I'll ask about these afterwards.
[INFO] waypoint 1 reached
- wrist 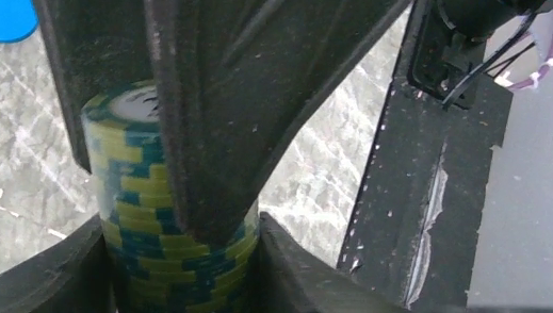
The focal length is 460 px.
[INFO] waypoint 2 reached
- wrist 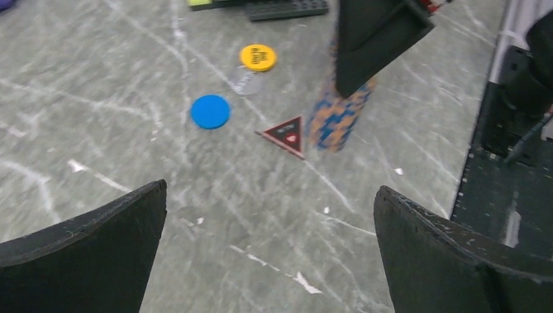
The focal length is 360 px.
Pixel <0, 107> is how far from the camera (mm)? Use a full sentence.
The depth at pixel <0, 107> is 453 mm.
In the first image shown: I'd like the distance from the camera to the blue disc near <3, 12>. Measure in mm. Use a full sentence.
The estimated depth of the blue disc near <3, 12> from the camera is 327 mm.
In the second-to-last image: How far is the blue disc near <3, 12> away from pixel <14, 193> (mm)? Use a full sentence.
The vector from the blue disc near <3, 12> to pixel <14, 193> has a length of 143 mm.
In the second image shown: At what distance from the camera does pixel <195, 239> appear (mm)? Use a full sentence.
Pixel <195, 239> lies at roughly 391 mm from the camera.
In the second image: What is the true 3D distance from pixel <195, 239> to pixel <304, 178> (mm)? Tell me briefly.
Straight-line distance, pixel <195, 239> to pixel <304, 178>: 143 mm.
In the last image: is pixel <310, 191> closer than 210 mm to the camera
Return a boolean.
false
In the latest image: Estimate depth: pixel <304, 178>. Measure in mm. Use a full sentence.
The depth at pixel <304, 178> is 429 mm.
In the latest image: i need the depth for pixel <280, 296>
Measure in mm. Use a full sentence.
Along the camera's viewing axis, pixel <280, 296> is 368 mm out.
